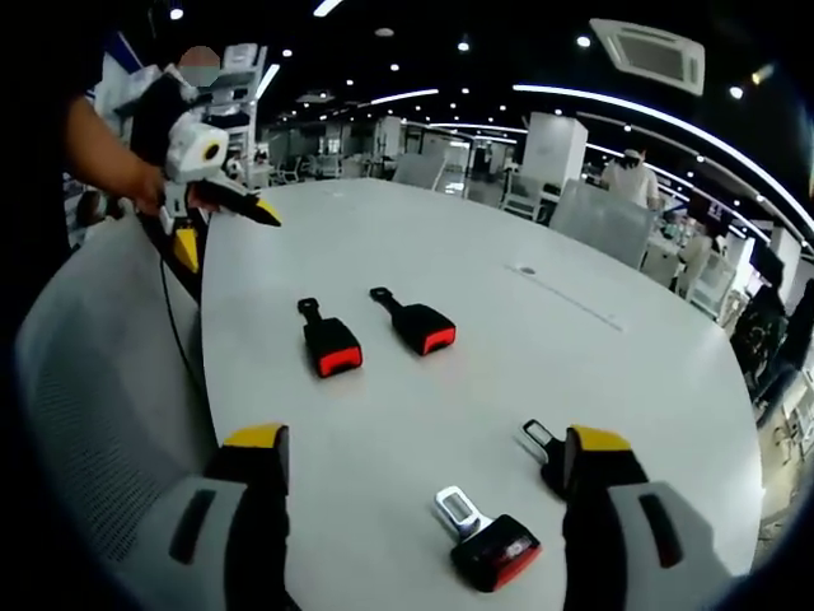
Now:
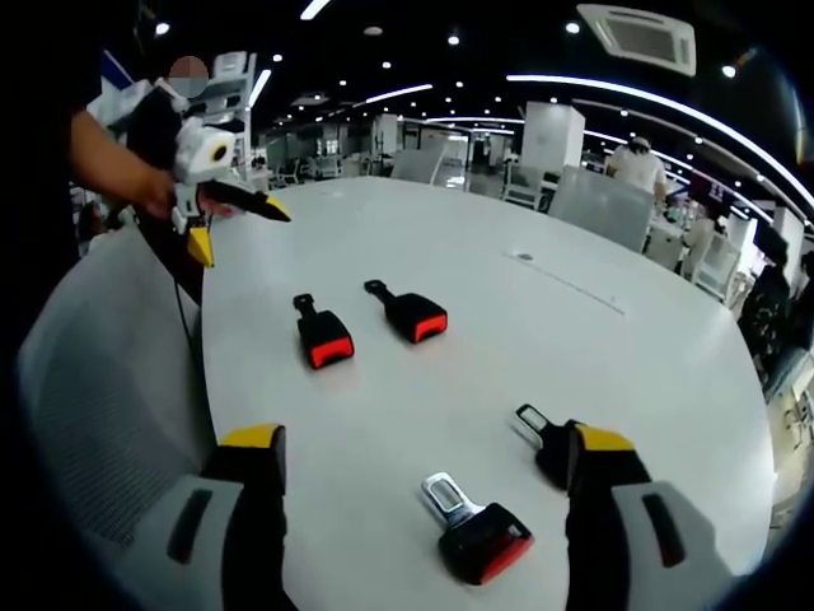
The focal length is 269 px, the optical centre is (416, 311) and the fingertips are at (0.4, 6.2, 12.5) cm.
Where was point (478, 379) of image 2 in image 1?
[485, 394]
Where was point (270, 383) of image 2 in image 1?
[274, 390]
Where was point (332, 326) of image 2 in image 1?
[340, 334]
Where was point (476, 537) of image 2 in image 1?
[488, 547]
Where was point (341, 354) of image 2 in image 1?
[349, 364]
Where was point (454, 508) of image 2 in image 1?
[466, 520]
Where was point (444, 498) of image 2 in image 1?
[456, 511]
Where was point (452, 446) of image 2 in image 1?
[460, 461]
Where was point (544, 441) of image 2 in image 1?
[549, 455]
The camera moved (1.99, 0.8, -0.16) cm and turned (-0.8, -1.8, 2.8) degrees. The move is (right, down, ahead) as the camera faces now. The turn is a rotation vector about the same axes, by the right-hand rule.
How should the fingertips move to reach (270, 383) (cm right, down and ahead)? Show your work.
In image 1: (274, 390)
Lens distortion: too large to triangulate
Depth by eye ≈ 23.8 cm
Right of the camera ≈ -14.9 cm
Down from the camera ≈ 7.3 cm
Offset = (right, down, depth) - fingertips = (-14.9, 7.3, 23.8) - (0.4, 6.2, 12.5) = (-15.3, 1.1, 11.3) cm
Would closing now pinch that exact spot? no
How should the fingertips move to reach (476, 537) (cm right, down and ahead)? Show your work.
In image 1: (488, 547)
Lens distortion: too large to triangulate
Depth by eye ≈ 11.6 cm
Right of the camera ≈ 3.6 cm
Down from the camera ≈ 13.5 cm
Offset = (right, down, depth) - fingertips = (3.6, 13.5, 11.6) - (0.4, 6.2, 12.5) = (3.2, 7.3, -0.9) cm
Would closing now pinch that exact spot? no
